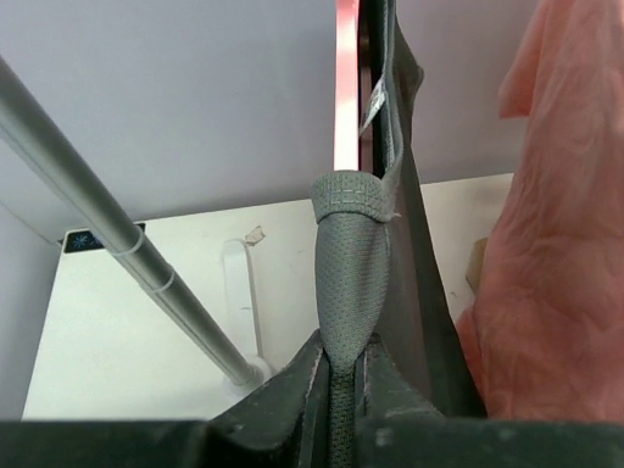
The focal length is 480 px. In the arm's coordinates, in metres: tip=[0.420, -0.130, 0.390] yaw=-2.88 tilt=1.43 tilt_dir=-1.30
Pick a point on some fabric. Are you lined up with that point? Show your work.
Fabric: pixel (617, 311)
Where the gripper would land, going straight down: (349, 342)
Error right in the picture ≈ 0.129 m
Error up in the picture ≈ 0.054 m
Picture right, in the arm's axes = (cos(yaw), sin(yaw)) = (cos(-2.88), sin(-2.88)) = (-0.966, -0.259)
Picture up, in the arm's axes = (-sin(yaw), cos(yaw)) = (0.259, -0.966)
Move = error right * picture right + error up * picture up = 0.129 * (-0.966, -0.259) + 0.054 * (0.259, -0.966) = (-0.111, -0.086) m
Target = tip + move = (0.420, -0.130) + (-0.111, -0.086) = (0.309, -0.216) m
Distance to move = sqrt((-0.111)^2 + (-0.086)^2) = 0.140 m
Lined up (within 0.02 m)? 0.140 >= 0.02, so no
